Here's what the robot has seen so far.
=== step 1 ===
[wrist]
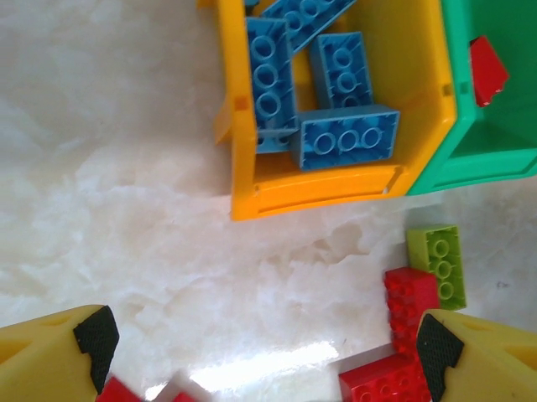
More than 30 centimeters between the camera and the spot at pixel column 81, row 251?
nope
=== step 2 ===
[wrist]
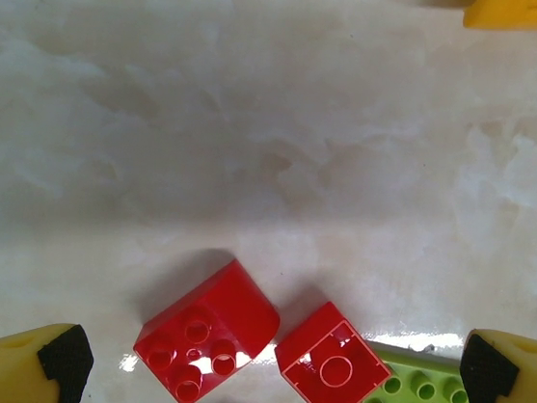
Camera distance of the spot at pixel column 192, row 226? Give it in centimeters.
15.3
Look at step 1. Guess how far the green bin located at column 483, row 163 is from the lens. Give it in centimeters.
22.5
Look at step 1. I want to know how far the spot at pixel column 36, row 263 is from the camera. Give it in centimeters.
19.2
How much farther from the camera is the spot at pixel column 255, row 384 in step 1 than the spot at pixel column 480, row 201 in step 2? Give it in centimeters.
6.0
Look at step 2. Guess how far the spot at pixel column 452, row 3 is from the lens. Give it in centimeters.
15.7
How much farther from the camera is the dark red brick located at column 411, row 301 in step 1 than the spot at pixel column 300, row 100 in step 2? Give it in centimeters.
7.7
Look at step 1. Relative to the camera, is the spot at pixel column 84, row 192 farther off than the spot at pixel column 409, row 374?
nope
